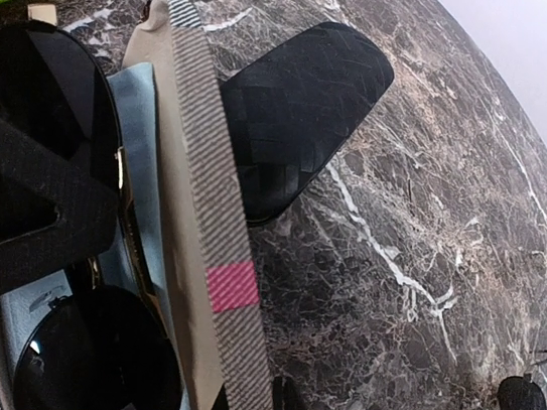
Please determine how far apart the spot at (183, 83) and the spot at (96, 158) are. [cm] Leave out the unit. 4
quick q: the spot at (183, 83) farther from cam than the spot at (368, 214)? no
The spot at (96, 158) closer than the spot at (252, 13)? yes
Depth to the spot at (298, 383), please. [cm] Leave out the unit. 16
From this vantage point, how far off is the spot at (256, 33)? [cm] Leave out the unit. 20
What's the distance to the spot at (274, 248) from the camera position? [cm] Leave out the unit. 17
